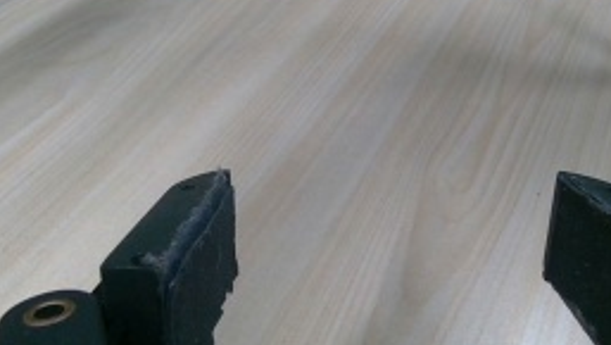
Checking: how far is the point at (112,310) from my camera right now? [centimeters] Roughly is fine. Roughly 7 cm from the viewpoint.
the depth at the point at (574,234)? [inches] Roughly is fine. Close to 4 in.
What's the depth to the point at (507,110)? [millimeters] Maybe 222 mm.
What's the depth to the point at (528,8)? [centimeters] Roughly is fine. It's 27 cm away.
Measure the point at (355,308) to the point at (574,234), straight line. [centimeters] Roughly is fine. Estimated: 9 cm.
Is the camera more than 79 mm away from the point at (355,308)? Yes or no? yes
